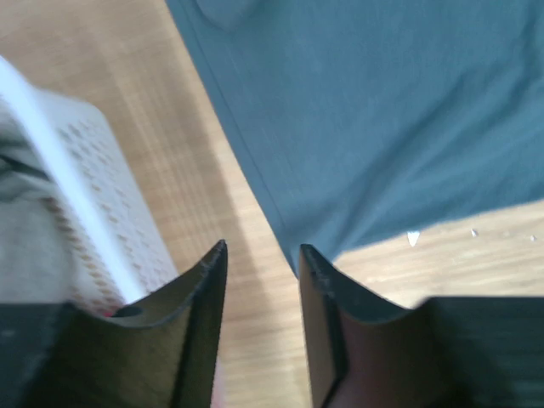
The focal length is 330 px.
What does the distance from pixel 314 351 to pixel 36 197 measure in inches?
9.35

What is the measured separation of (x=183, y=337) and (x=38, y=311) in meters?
0.039

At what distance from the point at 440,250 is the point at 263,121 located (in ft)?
0.573

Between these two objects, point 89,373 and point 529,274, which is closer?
point 89,373

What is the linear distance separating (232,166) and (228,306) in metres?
0.135

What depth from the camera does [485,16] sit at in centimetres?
20.2

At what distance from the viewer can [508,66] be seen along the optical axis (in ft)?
0.691

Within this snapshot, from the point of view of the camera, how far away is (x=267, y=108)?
0.234m

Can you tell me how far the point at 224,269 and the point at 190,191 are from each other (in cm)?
14.2

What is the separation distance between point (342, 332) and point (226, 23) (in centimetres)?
21.2

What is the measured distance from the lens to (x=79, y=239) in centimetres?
28.4

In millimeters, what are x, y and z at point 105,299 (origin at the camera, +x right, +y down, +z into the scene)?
(-157, 88, 312)

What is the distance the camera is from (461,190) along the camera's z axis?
0.804 ft

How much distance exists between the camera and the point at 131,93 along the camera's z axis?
0.782ft

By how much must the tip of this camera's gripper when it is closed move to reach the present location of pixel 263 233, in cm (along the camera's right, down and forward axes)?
(-0.5, 0.4, 12.6)

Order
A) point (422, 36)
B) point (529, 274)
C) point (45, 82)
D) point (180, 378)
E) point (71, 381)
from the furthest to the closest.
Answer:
point (529, 274), point (45, 82), point (422, 36), point (180, 378), point (71, 381)

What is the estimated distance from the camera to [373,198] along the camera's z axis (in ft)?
0.826

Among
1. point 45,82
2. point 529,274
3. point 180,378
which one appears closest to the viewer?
point 180,378

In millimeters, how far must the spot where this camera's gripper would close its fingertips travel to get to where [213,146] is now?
125

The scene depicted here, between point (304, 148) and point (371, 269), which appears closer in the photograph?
point (304, 148)

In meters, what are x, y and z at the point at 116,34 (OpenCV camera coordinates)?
(-0.106, -0.116, 0.223)

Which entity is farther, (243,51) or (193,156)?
(193,156)

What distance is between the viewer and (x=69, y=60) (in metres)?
0.233

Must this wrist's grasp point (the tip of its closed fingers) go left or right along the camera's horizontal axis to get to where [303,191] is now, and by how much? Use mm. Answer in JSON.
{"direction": "right", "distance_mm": 27}

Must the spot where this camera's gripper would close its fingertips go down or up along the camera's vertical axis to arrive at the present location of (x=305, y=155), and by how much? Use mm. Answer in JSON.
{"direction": "up", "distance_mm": 56}

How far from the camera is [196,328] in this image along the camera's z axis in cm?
8.1

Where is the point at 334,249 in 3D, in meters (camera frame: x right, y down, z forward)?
(0.050, 0.036, 0.272)
